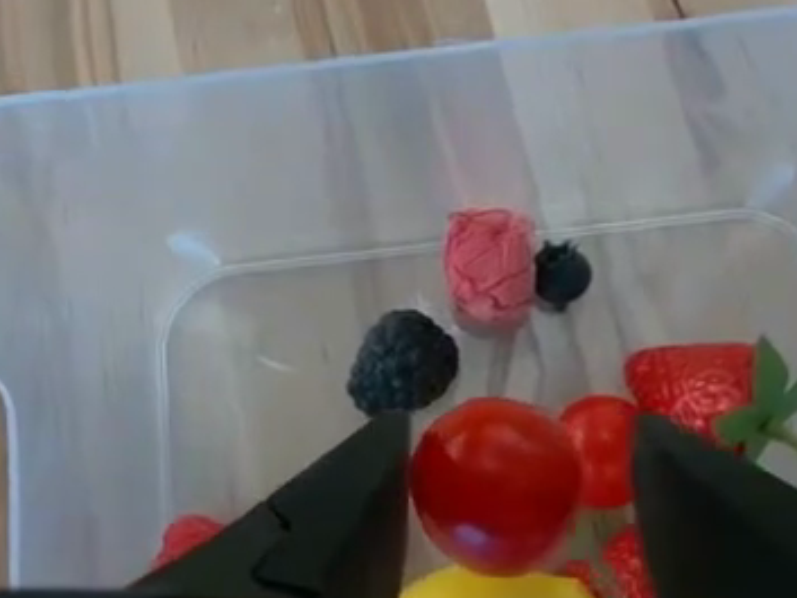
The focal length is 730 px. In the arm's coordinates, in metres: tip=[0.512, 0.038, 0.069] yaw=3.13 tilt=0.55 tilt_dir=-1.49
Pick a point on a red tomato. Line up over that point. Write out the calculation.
Red tomato: pixel (495, 472)
Going straight down, the gripper lands at: (536, 450)
Offset right in the image ~ -0.006 m
Offset up in the image ~ -0.003 m
Image right, in the arm's axes = (cos(yaw), sin(yaw)) = (cos(3.13), sin(3.13)) = (-1.000, 0.012)
Image up, in the arm's axes = (-sin(yaw), cos(yaw)) = (-0.012, -1.000)
Move = offset right * image right + offset up * image up = -0.006 * (-1.000, 0.012) + (-0.003) * (-0.012, -1.000) = (0.006, 0.003) m
Target = tip + move = (0.512, 0.038) + (0.006, 0.003) = (0.518, 0.041) m
Distance to move = sqrt(0.006**2 + 0.003**2) = 0.007 m
Already lined up (within 0.02 m)? 0.007 < 0.02, so yes
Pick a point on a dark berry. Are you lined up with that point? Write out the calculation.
Dark berry: pixel (405, 364)
Going straight down, the gripper lands at: (536, 450)
Offset right in the image ~ -0.027 m
Offset up in the image ~ 0.021 m
Image right, in the arm's axes = (cos(yaw), sin(yaw)) = (cos(3.13), sin(3.13)) = (-1.000, 0.012)
Image up, in the arm's axes = (-sin(yaw), cos(yaw)) = (-0.012, -1.000)
Move = offset right * image right + offset up * image up = -0.027 * (-1.000, 0.012) + 0.021 * (-0.012, -1.000) = (0.027, -0.021) m
Target = tip + move = (0.512, 0.038) + (0.027, -0.021) = (0.539, 0.017) m
Distance to move = sqrt(0.027**2 + (-0.021)**2) = 0.034 m
Lined up (within 0.02 m)? 0.034 >= 0.02, so no
